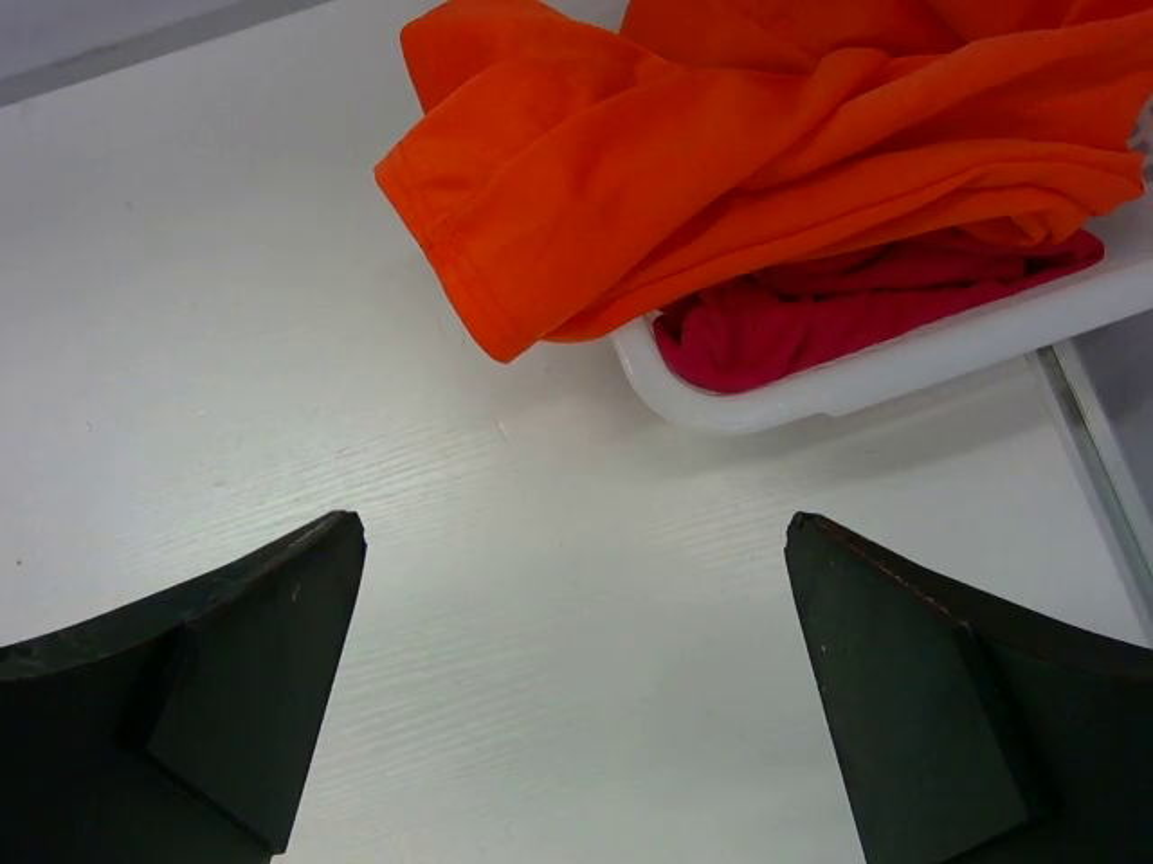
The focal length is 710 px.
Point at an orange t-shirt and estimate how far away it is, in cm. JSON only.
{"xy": [721, 144], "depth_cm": 24.5}
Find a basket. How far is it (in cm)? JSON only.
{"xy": [865, 368], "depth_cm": 24.9}
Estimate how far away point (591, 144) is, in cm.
24.7
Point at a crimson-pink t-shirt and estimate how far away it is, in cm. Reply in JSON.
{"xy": [849, 306], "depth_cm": 28.1}
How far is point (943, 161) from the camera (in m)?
0.243
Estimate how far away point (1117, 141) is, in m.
0.255
